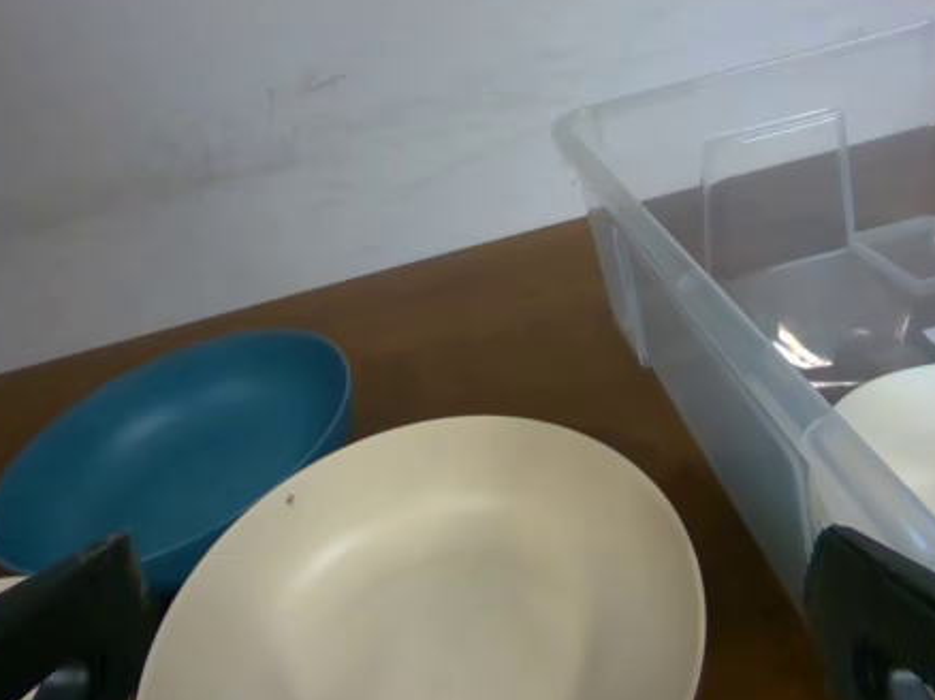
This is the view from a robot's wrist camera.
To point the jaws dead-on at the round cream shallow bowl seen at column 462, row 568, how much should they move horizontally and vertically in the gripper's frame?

left: 10 mm and down: 165 mm

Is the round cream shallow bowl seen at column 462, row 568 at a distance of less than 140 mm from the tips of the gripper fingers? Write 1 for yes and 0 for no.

0

